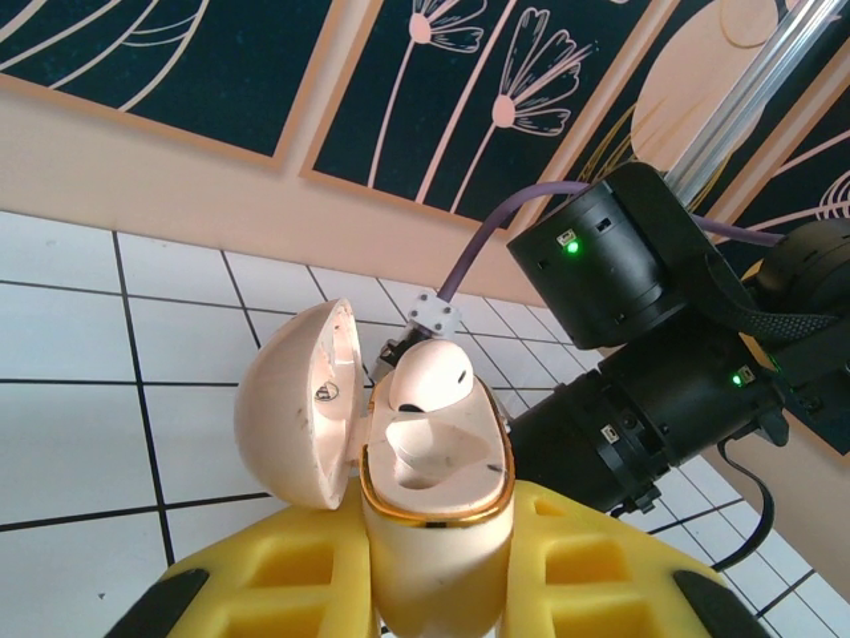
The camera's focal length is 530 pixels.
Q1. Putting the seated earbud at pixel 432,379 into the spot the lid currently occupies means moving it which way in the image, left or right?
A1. left

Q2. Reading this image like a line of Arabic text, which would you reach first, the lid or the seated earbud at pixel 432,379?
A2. the seated earbud

